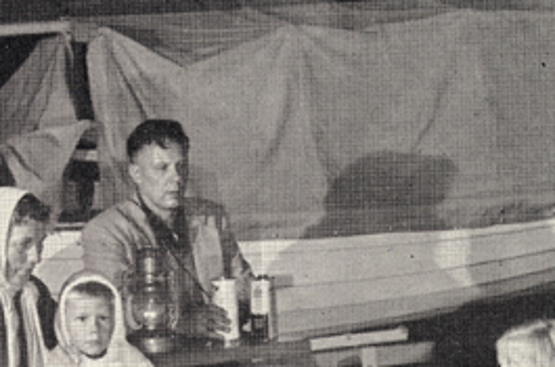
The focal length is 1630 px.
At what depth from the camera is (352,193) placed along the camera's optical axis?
9002mm

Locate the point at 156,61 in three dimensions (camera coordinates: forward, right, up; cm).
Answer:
(871, -65, 65)

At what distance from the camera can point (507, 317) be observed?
1045cm

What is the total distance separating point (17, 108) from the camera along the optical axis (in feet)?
30.9

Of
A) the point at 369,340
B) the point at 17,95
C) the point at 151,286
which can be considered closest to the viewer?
the point at 151,286

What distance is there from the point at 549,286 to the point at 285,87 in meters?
2.55

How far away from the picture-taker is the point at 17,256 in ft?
18.0

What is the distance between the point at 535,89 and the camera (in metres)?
9.62

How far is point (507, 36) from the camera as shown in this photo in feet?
31.6

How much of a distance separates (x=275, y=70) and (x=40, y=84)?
142 cm

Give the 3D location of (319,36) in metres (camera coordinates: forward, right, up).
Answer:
(8.98, 0.23, 0.80)

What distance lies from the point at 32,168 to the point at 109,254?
7.47 ft

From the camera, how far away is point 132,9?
1230 cm

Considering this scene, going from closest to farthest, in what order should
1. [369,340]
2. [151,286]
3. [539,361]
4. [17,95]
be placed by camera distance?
[539,361] → [151,286] → [369,340] → [17,95]

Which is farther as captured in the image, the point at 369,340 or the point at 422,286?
the point at 422,286

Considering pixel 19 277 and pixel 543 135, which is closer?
pixel 19 277

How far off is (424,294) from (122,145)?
2.24 meters

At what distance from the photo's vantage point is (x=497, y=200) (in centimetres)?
936

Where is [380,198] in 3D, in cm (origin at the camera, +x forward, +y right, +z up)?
(907, 56, -8)

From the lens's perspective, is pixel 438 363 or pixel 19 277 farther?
pixel 438 363

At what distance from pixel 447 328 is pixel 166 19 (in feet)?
8.68

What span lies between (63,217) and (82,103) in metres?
0.76

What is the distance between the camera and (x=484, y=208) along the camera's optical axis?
9303mm
